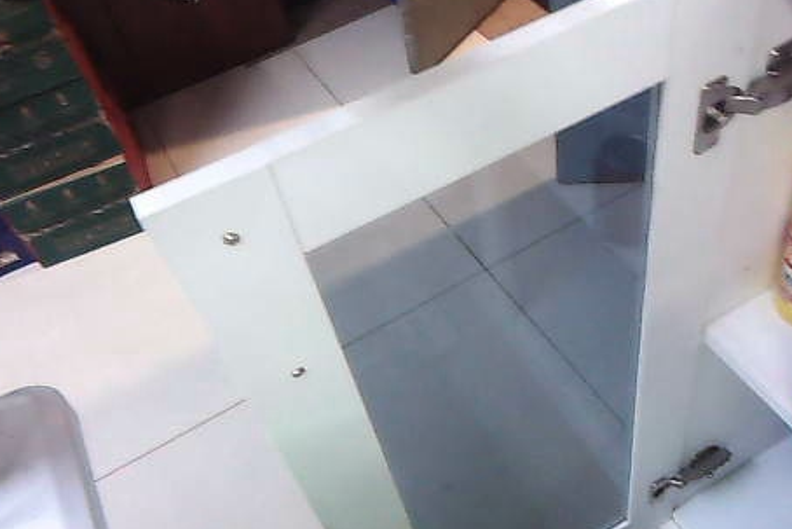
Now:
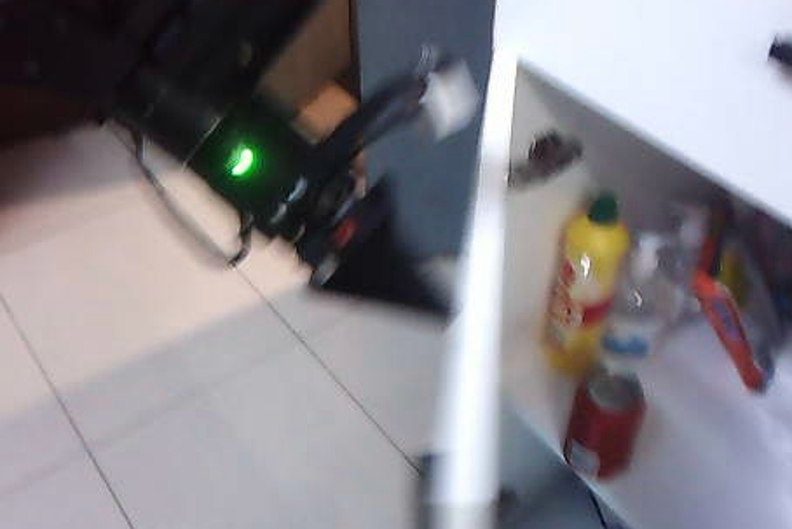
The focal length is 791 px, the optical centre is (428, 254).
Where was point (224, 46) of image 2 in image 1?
moved
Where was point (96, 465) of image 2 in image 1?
hidden
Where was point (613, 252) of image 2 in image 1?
out of view
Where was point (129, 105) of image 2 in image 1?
moved
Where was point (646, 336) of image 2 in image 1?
out of view
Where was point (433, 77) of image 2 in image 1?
moved
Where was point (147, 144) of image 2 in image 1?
moved
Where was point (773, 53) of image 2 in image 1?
out of view
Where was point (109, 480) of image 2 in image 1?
hidden
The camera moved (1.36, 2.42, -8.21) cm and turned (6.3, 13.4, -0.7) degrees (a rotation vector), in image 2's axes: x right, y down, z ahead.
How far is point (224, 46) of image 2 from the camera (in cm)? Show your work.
In image 1: it moved, so can't triangulate
Depth ≈ 35.9 cm
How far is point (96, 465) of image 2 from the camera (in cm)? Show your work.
In image 1: hidden, so can't triangulate
Depth ≈ 137.3 cm
